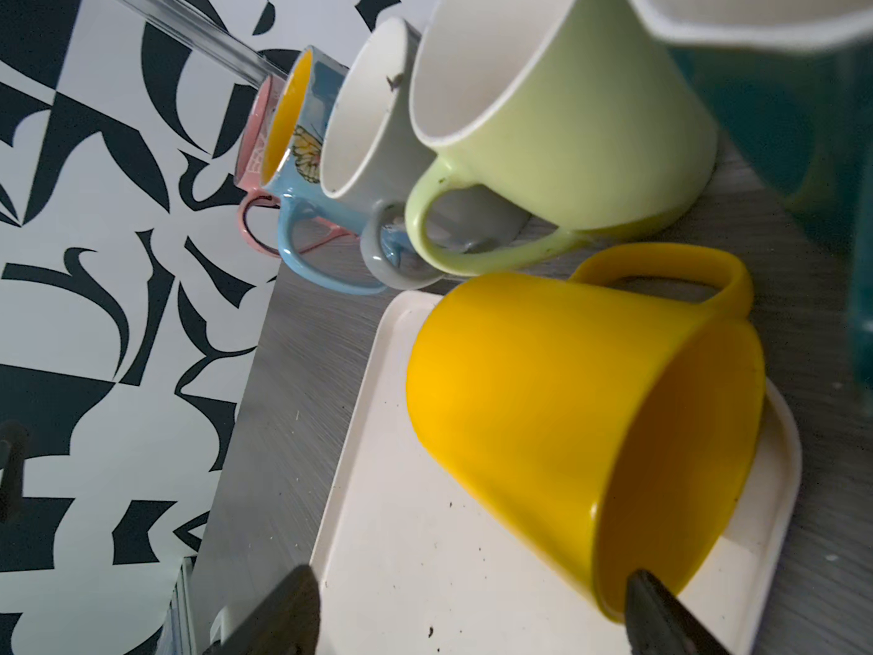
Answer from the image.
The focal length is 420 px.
**Shove the pink mug seen at (266,100) toward the yellow mug seen at (585,395): does it go right or left in this picture?**
right

**If paper is unrolled rightward across the image from beyond both, which of the yellow mug seen at (585,395) or the pink mug seen at (266,100) vanishes under it first?**
the pink mug

**If the photo is revealed on screen with a downward wipe, which of the yellow mug seen at (585,395) or the white mug seen at (374,154) shows up first?**
the white mug

**Suppose a laser rangefinder on the camera measures both. Which reflection returns later, the pink mug seen at (266,100) or the white mug seen at (374,154)?**
the pink mug

